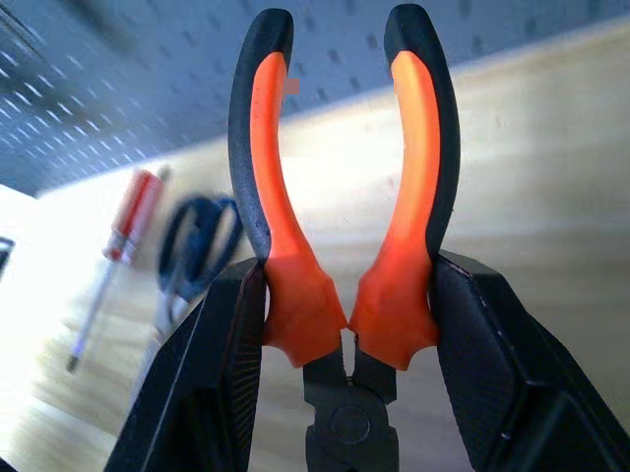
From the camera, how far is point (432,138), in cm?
9
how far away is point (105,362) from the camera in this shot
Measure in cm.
30
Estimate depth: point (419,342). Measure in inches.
3
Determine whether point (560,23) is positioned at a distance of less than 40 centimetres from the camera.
yep
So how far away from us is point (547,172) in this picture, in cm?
16
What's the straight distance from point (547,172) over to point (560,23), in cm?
8
